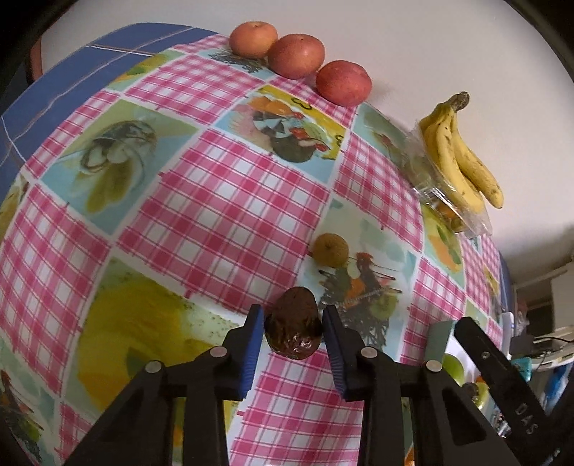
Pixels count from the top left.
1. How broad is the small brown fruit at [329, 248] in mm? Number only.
26
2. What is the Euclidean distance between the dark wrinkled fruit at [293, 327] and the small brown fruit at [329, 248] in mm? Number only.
62
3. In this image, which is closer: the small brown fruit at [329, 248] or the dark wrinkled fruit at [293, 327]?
dark wrinkled fruit
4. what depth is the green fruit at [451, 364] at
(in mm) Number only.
154
